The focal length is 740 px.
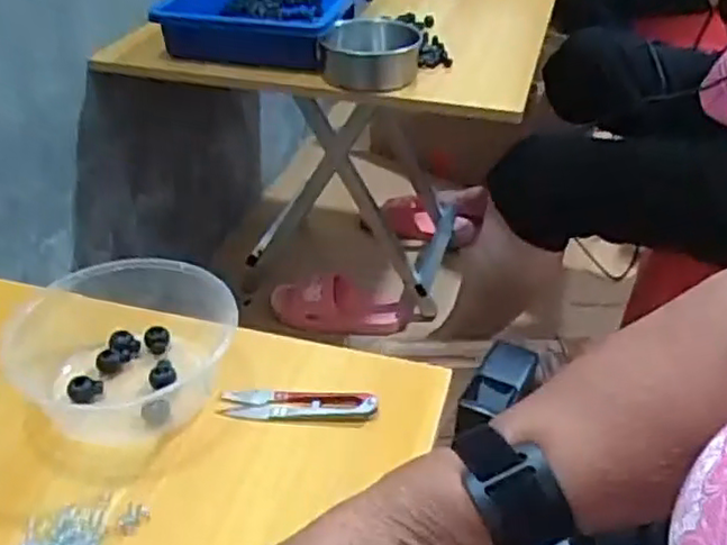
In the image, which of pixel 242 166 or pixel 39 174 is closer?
pixel 39 174

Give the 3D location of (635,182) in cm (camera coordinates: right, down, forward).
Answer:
(33.9, -11.2, 93.1)

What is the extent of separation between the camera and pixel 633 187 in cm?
93.1

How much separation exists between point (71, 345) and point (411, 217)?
1.035 m

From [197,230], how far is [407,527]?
1193mm

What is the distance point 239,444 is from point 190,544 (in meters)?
0.072

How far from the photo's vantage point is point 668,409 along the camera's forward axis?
0.318 metres

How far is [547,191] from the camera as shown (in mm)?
928

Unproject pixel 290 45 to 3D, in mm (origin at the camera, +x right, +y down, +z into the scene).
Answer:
(-93, -290, 941)

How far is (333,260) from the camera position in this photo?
1.447 metres

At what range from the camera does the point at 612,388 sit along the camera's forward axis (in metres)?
0.327

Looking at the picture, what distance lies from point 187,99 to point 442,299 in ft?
1.956

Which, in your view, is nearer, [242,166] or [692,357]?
[692,357]

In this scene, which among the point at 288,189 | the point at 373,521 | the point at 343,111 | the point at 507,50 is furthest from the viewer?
the point at 288,189

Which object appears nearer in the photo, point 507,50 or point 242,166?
point 507,50

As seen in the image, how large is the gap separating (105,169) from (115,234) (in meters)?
0.104

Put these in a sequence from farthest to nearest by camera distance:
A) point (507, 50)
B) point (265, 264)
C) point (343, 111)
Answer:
point (265, 264) > point (507, 50) > point (343, 111)

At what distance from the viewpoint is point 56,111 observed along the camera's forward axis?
921 millimetres

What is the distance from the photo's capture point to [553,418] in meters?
0.331

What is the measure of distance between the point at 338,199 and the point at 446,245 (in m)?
0.261

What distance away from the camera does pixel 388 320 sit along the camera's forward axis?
130.6cm

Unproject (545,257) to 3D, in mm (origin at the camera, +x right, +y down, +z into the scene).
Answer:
(238, -19, 978)

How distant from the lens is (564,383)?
0.338 m
